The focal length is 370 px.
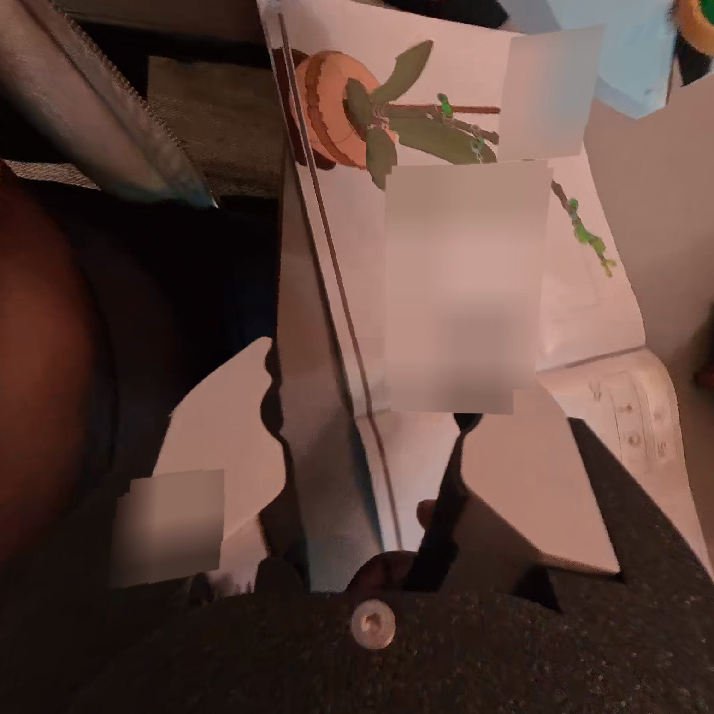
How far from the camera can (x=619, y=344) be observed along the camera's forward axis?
199 mm

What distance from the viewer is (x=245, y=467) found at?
0.077m

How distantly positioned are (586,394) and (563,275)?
0.065 m

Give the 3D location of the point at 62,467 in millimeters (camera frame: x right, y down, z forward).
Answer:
(-108, 41, 143)

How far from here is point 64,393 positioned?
5.61 inches

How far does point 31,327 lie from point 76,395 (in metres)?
0.029

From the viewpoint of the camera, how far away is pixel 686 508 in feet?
0.624

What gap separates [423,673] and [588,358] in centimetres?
19.2

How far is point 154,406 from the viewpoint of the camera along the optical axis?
0.590ft

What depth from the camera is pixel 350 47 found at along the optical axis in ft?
0.616

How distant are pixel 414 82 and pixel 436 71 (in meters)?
0.017

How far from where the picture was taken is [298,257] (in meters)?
0.162

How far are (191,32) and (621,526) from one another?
30.5cm

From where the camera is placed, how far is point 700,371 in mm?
209

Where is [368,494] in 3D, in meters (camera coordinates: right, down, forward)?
(0.006, 0.057, 0.150)

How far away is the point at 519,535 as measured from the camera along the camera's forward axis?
6.1cm

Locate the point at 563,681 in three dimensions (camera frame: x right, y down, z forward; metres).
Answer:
(0.025, 0.039, 0.042)

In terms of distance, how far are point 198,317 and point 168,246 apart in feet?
0.146
